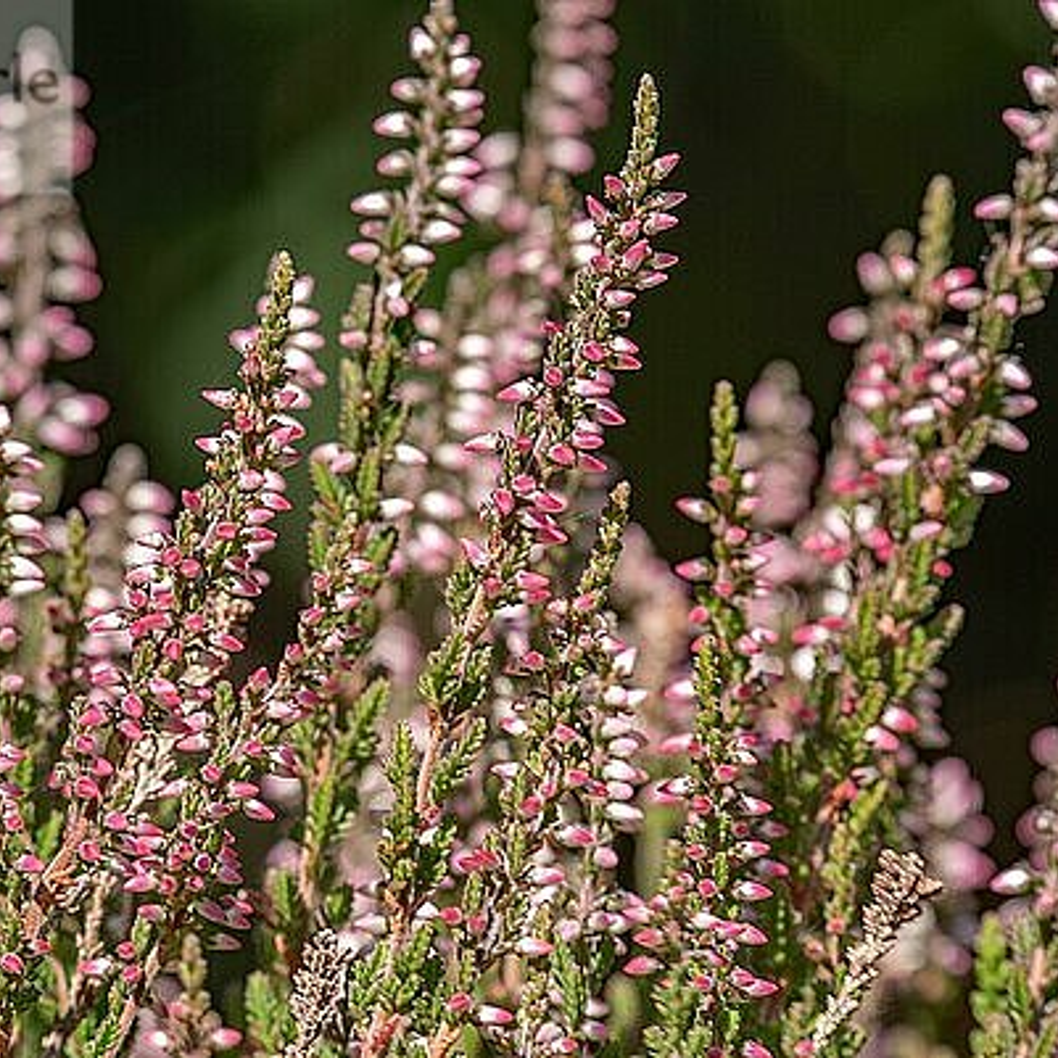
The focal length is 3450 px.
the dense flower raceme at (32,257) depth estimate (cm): 59.5
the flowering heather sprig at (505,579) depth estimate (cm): 42.8
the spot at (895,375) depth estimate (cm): 51.2
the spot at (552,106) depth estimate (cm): 62.9
